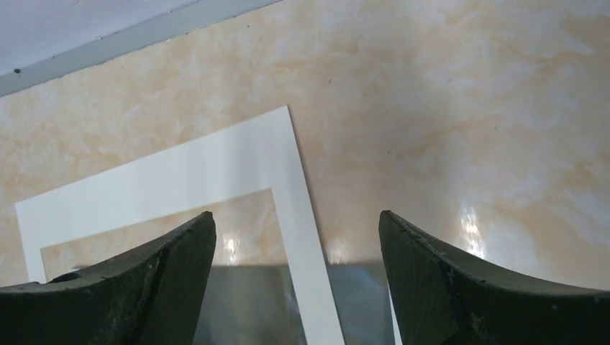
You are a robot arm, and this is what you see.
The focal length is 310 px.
Operator: Distance of the spot at pixel [257, 322] from the lens?
a) 43.7 cm
b) 21.4 cm
Robot: b) 21.4 cm
Operator: Which is closer: the spot at pixel [360, 93], the spot at pixel [413, 288]?
a) the spot at pixel [360, 93]
b) the spot at pixel [413, 288]
Robot: b) the spot at pixel [413, 288]
Operator: Which is further into the scene, the spot at pixel [111, 323] or the spot at pixel [399, 100]?
a) the spot at pixel [111, 323]
b) the spot at pixel [399, 100]
Robot: b) the spot at pixel [399, 100]
